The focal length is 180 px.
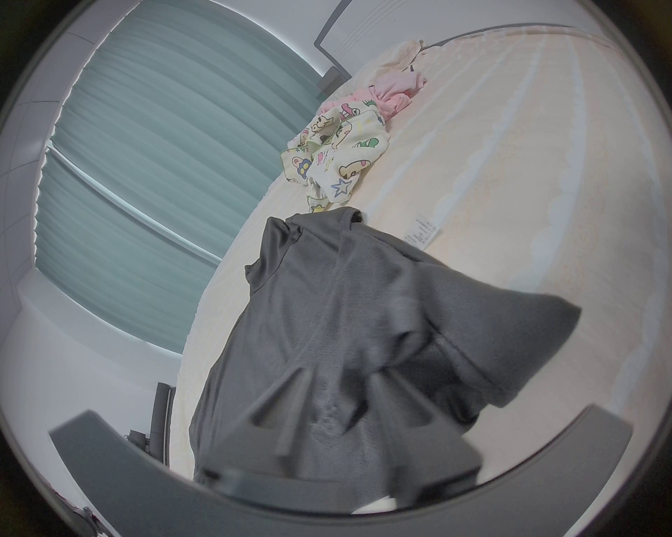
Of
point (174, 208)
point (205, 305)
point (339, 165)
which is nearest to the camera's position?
point (339, 165)

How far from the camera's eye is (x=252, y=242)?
22.58 inches

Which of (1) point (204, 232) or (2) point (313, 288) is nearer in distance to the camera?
(2) point (313, 288)

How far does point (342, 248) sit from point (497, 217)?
0.117m

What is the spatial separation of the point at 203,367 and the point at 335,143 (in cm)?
61.4

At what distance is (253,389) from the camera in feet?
0.584

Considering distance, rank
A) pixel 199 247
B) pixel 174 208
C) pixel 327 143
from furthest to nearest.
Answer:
pixel 199 247, pixel 174 208, pixel 327 143

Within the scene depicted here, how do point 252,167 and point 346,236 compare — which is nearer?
point 346,236

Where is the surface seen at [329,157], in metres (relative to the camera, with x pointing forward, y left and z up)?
(0.244, 0.008, 0.165)

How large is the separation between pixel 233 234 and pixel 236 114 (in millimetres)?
1027

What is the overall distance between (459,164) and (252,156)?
63.92 inches

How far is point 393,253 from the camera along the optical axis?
0.348 feet

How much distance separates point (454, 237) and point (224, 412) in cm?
35.6

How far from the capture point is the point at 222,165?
3.948ft

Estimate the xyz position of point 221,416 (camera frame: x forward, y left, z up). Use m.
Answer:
(0.200, 0.175, -0.227)

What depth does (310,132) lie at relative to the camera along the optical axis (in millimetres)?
300

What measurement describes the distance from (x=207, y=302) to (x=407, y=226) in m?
1.026

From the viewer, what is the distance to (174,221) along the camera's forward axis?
122.1 centimetres

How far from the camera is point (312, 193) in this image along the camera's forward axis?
0.240 meters

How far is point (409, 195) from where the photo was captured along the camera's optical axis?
0.156m

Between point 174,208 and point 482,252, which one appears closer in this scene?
point 482,252

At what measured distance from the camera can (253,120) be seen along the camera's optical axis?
1.134 metres

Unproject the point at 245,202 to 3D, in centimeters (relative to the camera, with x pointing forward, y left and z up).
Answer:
(142.7, 78.3, 57.1)
